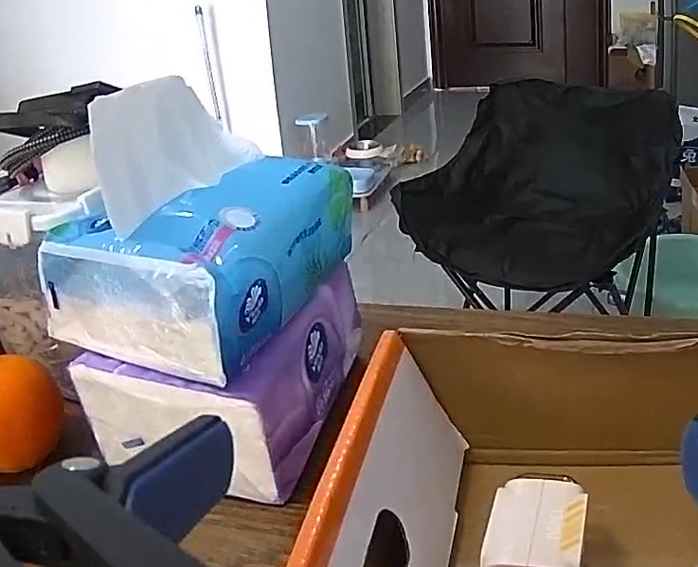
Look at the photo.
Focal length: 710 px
closer: the spot at pixel x=406, y=264 or the spot at pixel x=324, y=496	The spot at pixel x=324, y=496.
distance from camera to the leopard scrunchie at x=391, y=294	No leopard scrunchie in this image.
lens-to-black folding chair at x=540, y=185 distance	1.534 m.
3D distance between the spot at pixel x=563, y=380 and the spot at pixel x=531, y=53	4.385 m.
